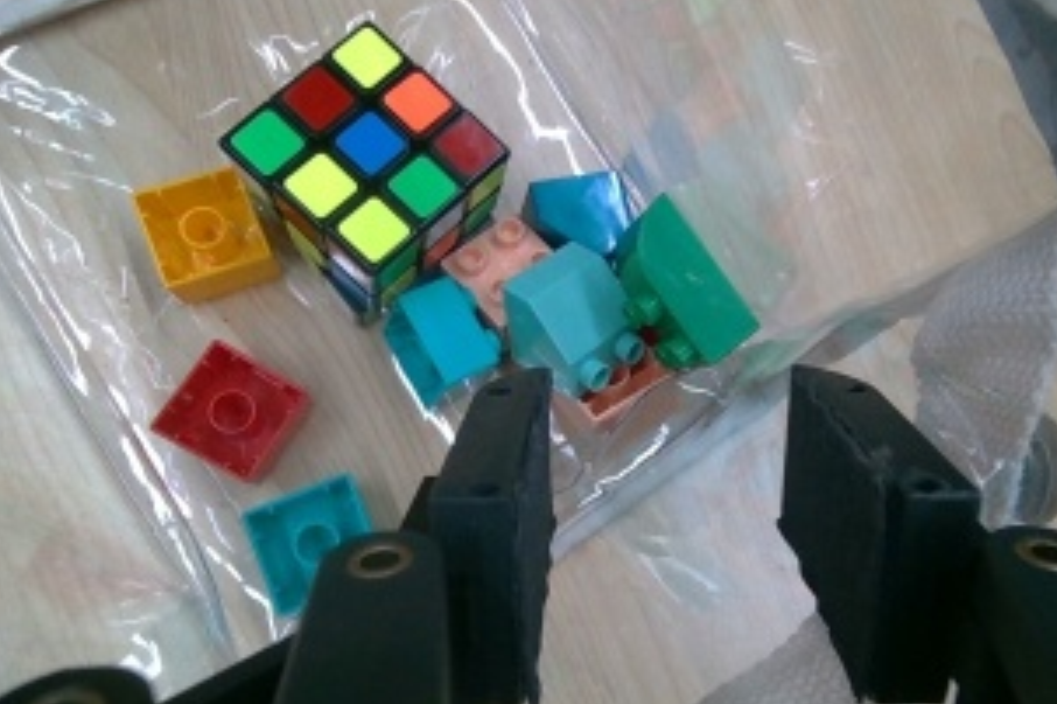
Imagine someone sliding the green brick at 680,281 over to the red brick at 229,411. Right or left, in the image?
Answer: left
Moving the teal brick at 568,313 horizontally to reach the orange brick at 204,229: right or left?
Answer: left
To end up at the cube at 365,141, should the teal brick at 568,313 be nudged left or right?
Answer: left
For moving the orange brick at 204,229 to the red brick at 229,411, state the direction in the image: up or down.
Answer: down
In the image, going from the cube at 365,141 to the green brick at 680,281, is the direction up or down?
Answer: down
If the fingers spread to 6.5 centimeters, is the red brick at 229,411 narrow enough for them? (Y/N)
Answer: Y
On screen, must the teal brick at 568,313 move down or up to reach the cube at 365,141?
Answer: up
